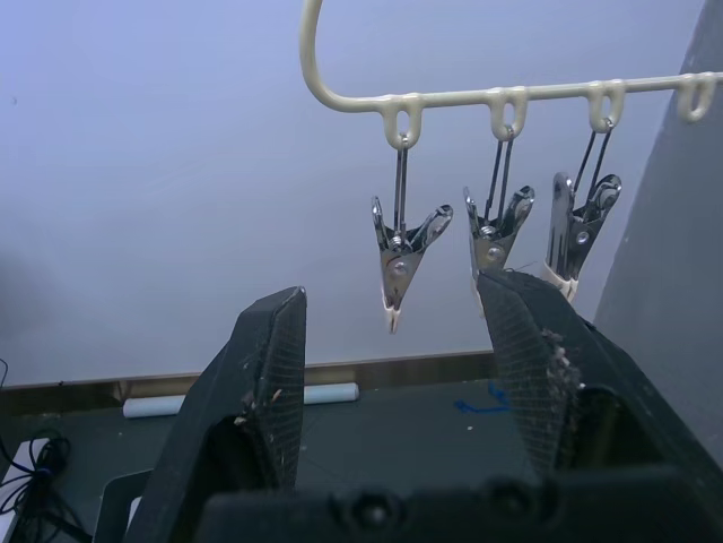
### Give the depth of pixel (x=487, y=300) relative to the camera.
101 mm.

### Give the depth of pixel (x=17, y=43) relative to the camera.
567 mm.

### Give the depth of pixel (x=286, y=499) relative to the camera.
56 mm.

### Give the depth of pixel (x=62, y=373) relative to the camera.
874 mm.

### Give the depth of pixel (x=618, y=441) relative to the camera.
65 mm.

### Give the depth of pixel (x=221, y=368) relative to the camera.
72 mm.

